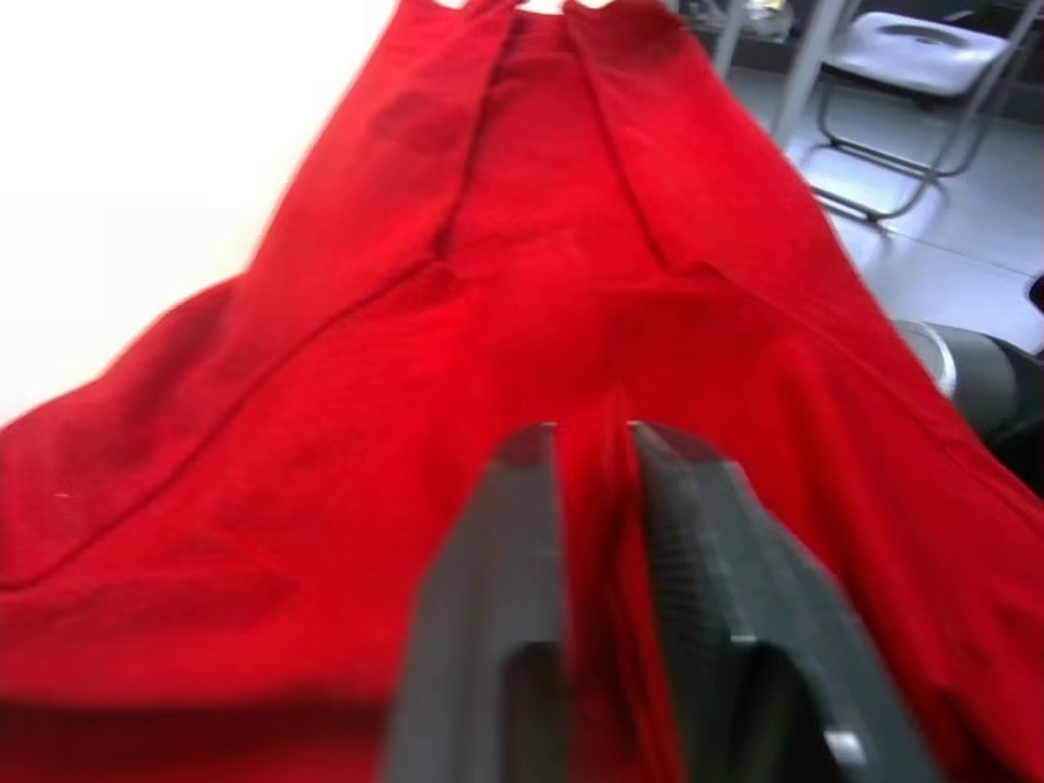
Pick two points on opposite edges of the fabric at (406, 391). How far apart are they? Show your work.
Real size ≈ 18.3 cm
Edge pixels: (77, 391), (933, 391)
Apparent size = 933 - 77 = 856 px
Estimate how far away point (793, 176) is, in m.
0.200
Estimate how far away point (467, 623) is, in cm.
6.0
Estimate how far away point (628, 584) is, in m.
0.090
